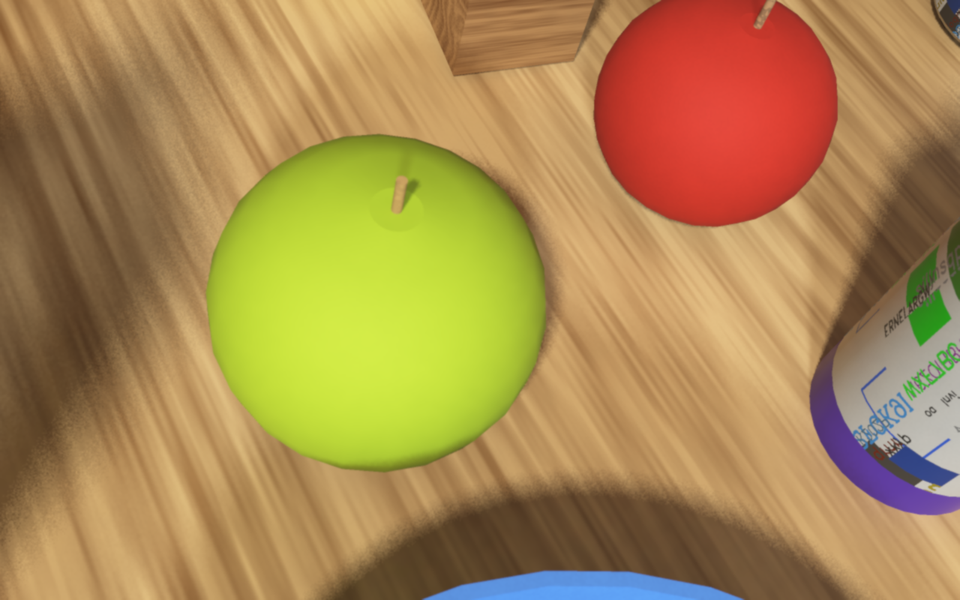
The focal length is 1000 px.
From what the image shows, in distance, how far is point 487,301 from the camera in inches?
8.71

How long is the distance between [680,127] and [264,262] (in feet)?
0.431

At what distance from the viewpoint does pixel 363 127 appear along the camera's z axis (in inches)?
13.12

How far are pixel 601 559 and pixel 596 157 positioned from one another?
0.142 meters

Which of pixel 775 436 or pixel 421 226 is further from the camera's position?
pixel 775 436

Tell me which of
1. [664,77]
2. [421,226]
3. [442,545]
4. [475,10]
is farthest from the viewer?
[475,10]

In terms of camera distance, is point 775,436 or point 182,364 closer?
point 182,364

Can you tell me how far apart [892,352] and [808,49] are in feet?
0.302

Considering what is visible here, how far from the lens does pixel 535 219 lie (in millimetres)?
326

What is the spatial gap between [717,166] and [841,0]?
17.5 cm

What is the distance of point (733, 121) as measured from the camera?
11.14 inches

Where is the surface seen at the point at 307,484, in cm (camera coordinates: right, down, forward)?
(-4.6, 4.9, 26.5)

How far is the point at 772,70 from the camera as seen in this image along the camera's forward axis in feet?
0.930

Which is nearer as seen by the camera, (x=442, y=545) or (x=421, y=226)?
(x=421, y=226)

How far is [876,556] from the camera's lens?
11.16 inches

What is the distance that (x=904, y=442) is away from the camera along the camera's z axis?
0.271 meters

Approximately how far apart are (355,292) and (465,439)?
0.049 meters

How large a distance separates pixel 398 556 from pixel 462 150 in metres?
0.140

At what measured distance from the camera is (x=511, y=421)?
0.936ft

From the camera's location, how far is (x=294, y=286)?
21.4 centimetres

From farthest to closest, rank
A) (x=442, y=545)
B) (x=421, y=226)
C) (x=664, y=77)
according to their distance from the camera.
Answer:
(x=664, y=77), (x=442, y=545), (x=421, y=226)

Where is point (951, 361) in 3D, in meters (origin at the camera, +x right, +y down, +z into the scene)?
(0.116, 0.015, 0.246)

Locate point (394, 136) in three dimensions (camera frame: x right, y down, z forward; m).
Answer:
(-0.021, -0.040, 0.247)
